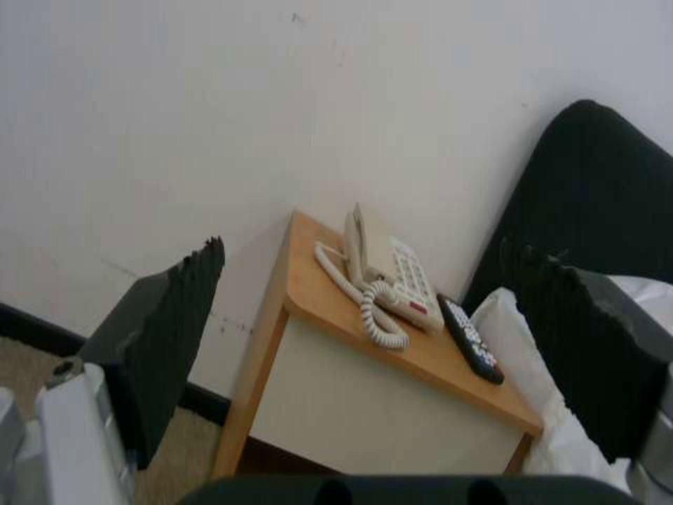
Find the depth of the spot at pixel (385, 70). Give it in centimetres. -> Depth: 67 centimetres.
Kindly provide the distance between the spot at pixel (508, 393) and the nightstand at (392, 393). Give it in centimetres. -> Straight line: 20 centimetres.
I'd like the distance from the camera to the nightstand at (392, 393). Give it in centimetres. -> I'd estimate 47 centimetres.
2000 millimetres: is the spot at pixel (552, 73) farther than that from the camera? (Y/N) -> N
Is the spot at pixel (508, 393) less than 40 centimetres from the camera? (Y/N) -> N
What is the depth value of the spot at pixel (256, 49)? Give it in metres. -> The depth is 0.64 metres.
